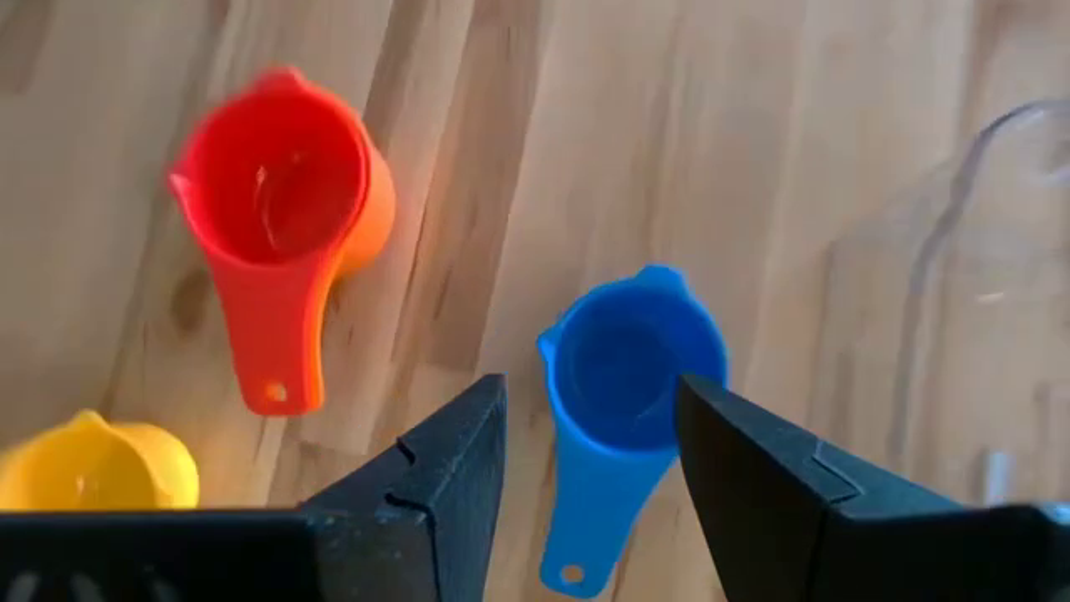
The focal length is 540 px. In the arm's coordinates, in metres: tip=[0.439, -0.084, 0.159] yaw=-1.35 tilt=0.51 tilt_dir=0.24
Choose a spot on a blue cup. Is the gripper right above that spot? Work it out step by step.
Blue cup: pixel (632, 336)
Going straight down, the gripper lands at: (569, 391)
Error right in the image ≈ 0.032 m
Error up in the image ≈ 0.027 m
Image right, in the arm's axes = (cos(yaw), sin(yaw)) = (cos(-1.35), sin(-1.35)) = (0.219, -0.976)
Image up, in the arm's axes = (-sin(yaw), cos(yaw)) = (0.976, 0.219)
Move = error right * image right + error up * image up = 0.032 * (0.219, -0.976) + 0.027 * (0.976, 0.219) = (0.033, -0.025) m
Goal = tip + move = (0.439, -0.084) + (0.033, -0.025) = (0.472, -0.109) m
Distance to move = sqrt(0.033^2 + (-0.025)^2) = 0.041 m
Lined up (within 0.02 m)? 0.041 >= 0.02, so no
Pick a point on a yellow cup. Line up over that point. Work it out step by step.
Yellow cup: pixel (94, 465)
Going straight down, the gripper lands at: (569, 391)
Error right in the image ≈ -0.221 m
Error up in the image ≈ -0.036 m
Image right, in the arm's axes = (cos(yaw), sin(yaw)) = (cos(-1.35), sin(-1.35)) = (0.219, -0.976)
Image up, in the arm's axes = (-sin(yaw), cos(yaw)) = (0.976, 0.219)
Move = error right * image right + error up * image up = -0.221 * (0.219, -0.976) + (-0.036) * (0.976, 0.219) = (-0.084, 0.208) m
Goal = tip + move = (0.439, -0.084) + (-0.084, 0.208) = (0.355, 0.124) m
Distance to move = sqrt((-0.084)^2 + 0.208^2) = 0.224 m
Lined up already (within 0.02 m)? 0.224 >= 0.02, so no
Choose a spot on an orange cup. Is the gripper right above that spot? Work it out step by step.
Orange cup: pixel (280, 176)
Going straight down, the gripper lands at: (569, 391)
Error right in the image ≈ -0.141 m
Error up in the image ≈ 0.101 m
Image right, in the arm's axes = (cos(yaw), sin(yaw)) = (cos(-1.35), sin(-1.35)) = (0.219, -0.976)
Image up, in the arm's axes = (-sin(yaw), cos(yaw)) = (0.976, 0.219)
Move = error right * image right + error up * image up = -0.141 * (0.219, -0.976) + 0.101 * (0.976, 0.219) = (0.068, 0.160) m
Goal = tip + move = (0.439, -0.084) + (0.068, 0.160) = (0.507, 0.076) m
Distance to move = sqrt(0.068^2 + 0.160^2) = 0.174 m
Lined up (within 0.02 m)? 0.174 >= 0.02, so no
